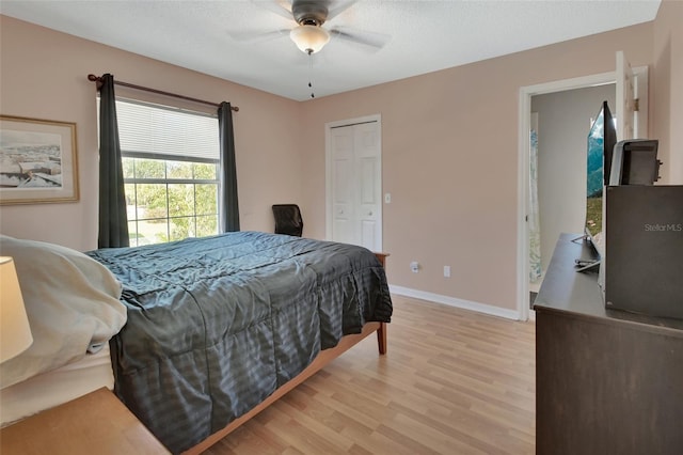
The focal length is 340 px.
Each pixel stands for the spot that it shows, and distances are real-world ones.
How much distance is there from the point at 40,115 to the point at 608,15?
4.23 metres

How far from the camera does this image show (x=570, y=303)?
101 cm

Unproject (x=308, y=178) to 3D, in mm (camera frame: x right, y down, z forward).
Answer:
(-454, -677, 4789)

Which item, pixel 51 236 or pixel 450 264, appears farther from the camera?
pixel 450 264

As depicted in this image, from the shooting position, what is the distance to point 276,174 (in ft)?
14.8

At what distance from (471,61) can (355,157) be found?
164 centimetres

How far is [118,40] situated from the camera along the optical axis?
2807 millimetres

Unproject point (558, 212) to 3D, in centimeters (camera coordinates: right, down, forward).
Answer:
(282, -20, 446)

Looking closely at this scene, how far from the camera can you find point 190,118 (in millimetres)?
3553

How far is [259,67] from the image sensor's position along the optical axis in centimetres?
346

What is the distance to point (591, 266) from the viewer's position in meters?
1.39

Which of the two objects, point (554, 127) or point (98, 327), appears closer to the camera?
point (98, 327)

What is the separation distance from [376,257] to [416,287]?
1.55m

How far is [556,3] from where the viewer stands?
230 cm

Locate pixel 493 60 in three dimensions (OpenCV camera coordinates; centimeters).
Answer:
(143, -157, 322)

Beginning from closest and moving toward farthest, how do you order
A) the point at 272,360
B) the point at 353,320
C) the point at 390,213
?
the point at 272,360, the point at 353,320, the point at 390,213

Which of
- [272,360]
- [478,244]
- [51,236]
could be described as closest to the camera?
[272,360]

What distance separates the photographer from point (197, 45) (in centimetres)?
292

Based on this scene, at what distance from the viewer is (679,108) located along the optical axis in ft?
5.97

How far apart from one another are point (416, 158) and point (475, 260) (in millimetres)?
1248

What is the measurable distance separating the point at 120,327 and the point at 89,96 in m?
2.54

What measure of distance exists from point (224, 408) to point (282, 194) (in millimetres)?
3379

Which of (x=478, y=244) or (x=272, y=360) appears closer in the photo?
(x=272, y=360)
